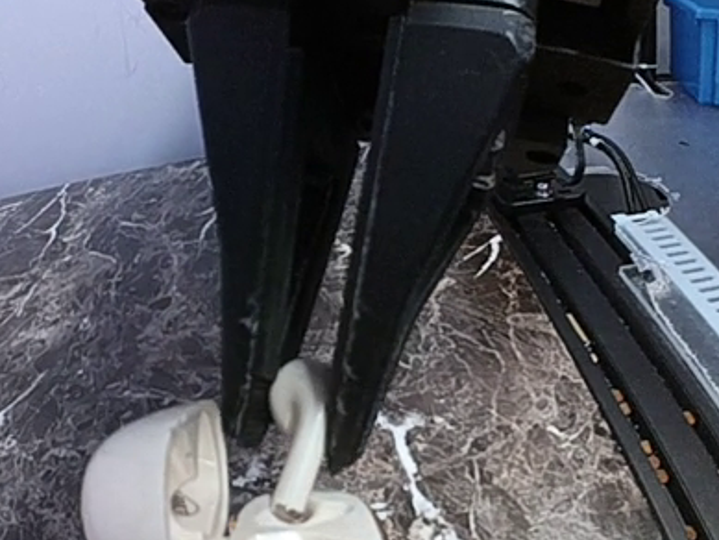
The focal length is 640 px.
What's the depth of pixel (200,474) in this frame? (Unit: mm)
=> It's 89 mm away.
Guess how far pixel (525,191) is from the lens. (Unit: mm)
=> Pixel (525,191) sits about 482 mm away.
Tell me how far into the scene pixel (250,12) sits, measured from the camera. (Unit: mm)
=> Depth: 97 mm.
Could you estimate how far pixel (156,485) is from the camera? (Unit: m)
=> Roughly 0.067 m.
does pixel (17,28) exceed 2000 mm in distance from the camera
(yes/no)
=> no
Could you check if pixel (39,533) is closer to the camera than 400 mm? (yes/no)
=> yes
